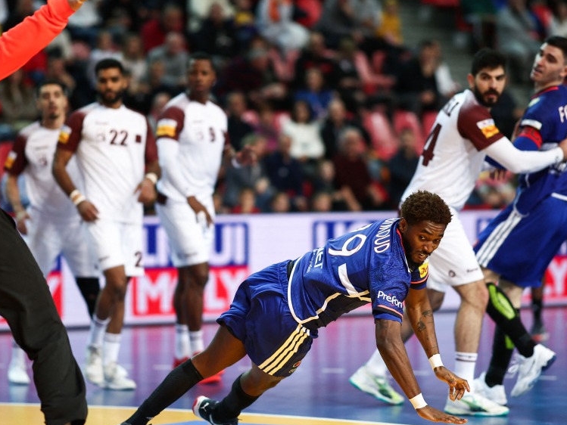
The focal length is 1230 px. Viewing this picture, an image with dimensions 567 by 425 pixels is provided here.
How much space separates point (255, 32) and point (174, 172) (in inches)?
350

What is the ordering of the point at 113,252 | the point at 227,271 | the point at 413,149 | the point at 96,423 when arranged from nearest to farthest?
1. the point at 96,423
2. the point at 113,252
3. the point at 227,271
4. the point at 413,149

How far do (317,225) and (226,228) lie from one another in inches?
47.4

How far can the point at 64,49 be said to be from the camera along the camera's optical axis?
15777mm

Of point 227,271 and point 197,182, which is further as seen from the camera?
point 227,271

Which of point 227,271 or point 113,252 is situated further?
point 227,271

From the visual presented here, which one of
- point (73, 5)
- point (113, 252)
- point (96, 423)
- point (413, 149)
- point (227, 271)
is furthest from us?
point (413, 149)

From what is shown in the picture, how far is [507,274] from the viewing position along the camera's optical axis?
8441mm

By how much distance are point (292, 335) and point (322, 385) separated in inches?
119

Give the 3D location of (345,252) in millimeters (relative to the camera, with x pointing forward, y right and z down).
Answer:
(6147, 310, 199)

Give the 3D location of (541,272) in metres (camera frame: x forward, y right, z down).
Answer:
(8.57, 1.78, 0.42)

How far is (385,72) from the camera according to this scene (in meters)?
19.0

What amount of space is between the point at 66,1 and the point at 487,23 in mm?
17006

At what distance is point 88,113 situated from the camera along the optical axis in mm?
9064

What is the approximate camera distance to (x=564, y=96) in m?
8.36

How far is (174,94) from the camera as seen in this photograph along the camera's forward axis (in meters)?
15.6

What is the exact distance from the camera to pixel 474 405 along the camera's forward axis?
302 inches

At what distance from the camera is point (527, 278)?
841 cm

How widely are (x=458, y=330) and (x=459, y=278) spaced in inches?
13.0

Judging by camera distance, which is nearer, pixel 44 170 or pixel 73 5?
pixel 73 5

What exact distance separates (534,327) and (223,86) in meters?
6.43

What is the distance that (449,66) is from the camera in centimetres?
2122

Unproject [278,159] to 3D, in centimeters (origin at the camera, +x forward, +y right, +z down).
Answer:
(1563, -7, -67)
